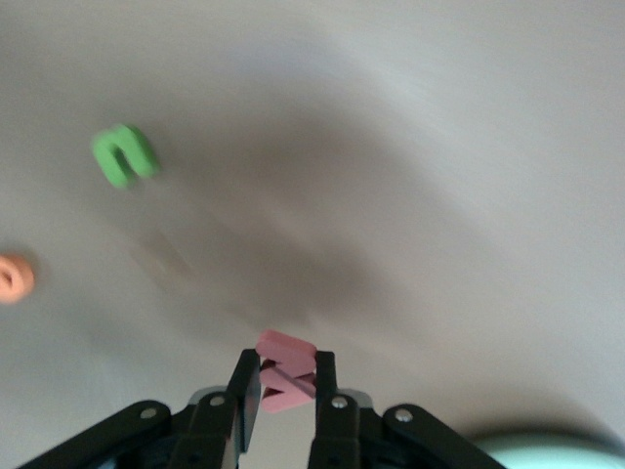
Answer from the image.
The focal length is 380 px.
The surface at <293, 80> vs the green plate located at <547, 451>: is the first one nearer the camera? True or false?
true

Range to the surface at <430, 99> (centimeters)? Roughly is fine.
17 cm

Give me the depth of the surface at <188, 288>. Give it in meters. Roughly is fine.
0.21 m

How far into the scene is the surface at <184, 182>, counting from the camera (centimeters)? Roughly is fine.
19 cm

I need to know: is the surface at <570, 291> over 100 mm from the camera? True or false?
true

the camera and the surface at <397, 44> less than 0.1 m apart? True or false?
false

